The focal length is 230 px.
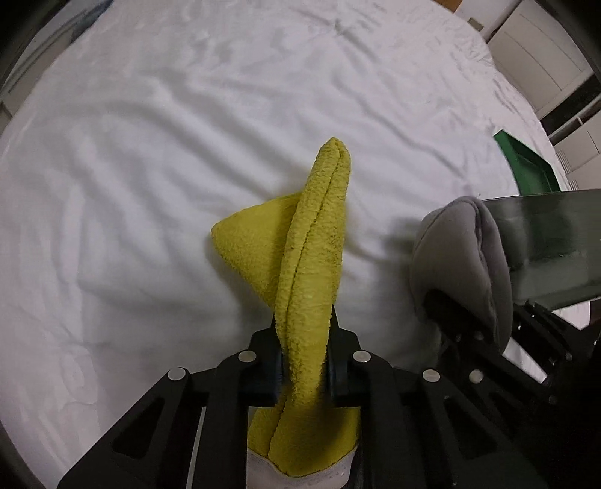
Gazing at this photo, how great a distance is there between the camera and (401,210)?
0.436 ft

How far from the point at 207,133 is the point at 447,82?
314 mm

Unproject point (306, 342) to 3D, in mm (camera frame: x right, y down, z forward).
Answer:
(1, 33, 80)

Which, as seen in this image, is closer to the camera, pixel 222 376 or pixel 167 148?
pixel 222 376

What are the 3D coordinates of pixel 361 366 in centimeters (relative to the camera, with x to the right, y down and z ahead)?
(2.1, 4.0, 7.2)

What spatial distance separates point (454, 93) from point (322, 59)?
0.18m

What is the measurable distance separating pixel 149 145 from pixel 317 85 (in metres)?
0.13

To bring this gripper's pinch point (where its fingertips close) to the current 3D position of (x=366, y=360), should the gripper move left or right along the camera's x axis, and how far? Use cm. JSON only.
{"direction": "right", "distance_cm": 2.3}

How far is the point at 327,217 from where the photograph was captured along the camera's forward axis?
94 millimetres

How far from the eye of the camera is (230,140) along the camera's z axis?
0.12 m

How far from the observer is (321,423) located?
80 mm

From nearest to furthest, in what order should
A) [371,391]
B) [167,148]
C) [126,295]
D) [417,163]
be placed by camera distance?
[371,391] → [126,295] → [167,148] → [417,163]

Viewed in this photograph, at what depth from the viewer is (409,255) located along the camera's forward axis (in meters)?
0.14

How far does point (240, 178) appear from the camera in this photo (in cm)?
11.5

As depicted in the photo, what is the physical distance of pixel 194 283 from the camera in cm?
9.9

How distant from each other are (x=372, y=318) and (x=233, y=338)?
78 millimetres

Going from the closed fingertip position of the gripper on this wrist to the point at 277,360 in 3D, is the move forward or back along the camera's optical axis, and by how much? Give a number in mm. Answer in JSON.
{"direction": "back", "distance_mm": 53}

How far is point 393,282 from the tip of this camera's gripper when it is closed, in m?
0.06

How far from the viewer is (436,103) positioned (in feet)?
0.57

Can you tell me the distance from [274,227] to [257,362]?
0.191 feet

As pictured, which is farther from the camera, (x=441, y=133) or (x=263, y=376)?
(x=441, y=133)

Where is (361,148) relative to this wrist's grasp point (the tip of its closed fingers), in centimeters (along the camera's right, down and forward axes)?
(3.8, -10.2, 0.4)

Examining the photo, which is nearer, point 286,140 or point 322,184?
point 322,184

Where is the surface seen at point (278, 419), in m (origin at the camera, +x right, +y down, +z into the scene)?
(-0.011, 0.075, 0.084)

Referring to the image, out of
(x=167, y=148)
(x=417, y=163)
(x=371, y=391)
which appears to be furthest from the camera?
(x=417, y=163)

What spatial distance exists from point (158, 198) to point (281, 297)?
0.08m

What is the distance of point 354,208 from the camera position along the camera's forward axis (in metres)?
0.13
